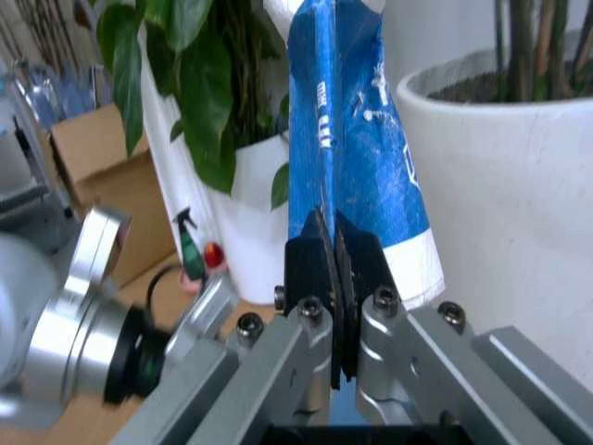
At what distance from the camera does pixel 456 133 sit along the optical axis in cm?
37.6

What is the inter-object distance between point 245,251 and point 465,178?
726 mm

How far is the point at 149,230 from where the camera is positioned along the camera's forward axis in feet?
4.520

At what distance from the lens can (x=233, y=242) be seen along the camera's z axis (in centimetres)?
99.1

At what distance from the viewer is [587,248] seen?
32.2 cm

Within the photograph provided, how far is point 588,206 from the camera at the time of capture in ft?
1.010

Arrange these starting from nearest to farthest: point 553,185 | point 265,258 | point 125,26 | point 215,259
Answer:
point 553,185 → point 125,26 → point 265,258 → point 215,259

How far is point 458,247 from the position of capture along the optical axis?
42.5 centimetres

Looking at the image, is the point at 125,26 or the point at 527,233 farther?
the point at 125,26

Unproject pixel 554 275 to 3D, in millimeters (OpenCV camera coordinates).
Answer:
(308, 44, 347)

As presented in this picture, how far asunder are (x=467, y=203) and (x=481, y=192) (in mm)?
24

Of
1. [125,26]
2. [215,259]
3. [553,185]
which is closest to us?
[553,185]

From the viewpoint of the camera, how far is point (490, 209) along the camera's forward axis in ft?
1.207

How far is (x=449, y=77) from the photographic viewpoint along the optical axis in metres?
0.577

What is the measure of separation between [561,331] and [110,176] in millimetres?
1423

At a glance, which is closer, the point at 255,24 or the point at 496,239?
the point at 496,239

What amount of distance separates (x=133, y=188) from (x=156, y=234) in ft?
0.609

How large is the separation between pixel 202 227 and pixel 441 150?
1022 mm

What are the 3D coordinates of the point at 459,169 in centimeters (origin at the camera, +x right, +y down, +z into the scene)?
(21.7, -5.5, 38.8)

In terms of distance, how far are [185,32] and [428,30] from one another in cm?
69.9

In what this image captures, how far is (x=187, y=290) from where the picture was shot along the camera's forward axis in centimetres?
119.7

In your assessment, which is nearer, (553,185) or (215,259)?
(553,185)

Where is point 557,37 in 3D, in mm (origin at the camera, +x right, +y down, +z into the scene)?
(340, -181, 380)
